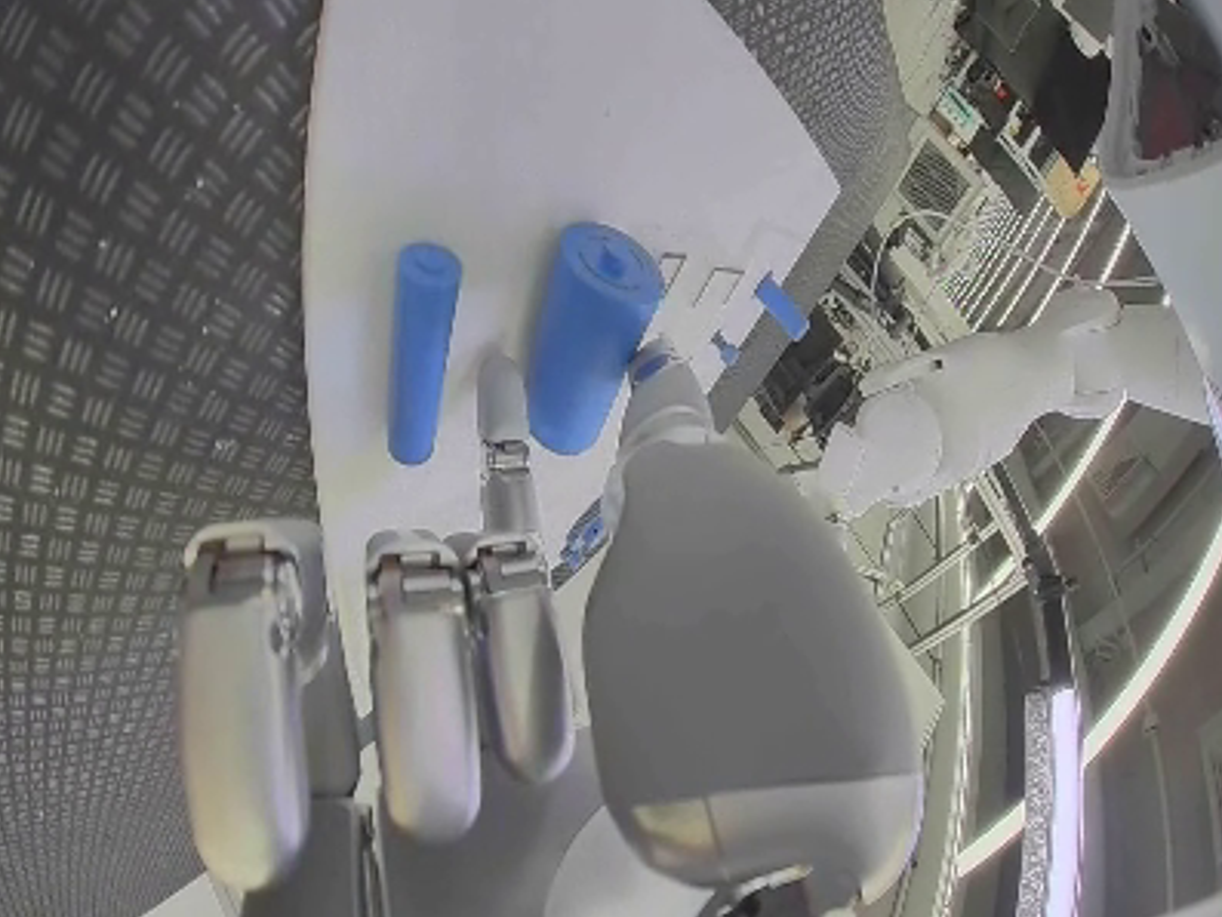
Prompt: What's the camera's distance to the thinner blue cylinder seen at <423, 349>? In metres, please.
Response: 0.088

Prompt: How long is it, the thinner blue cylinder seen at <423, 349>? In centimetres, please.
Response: 4.9

